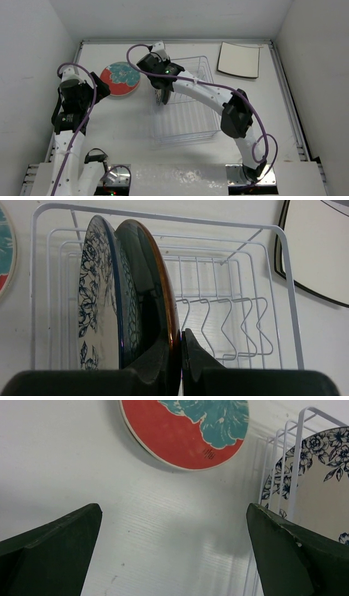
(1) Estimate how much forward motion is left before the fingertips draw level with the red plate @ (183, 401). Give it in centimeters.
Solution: 25.1 cm.
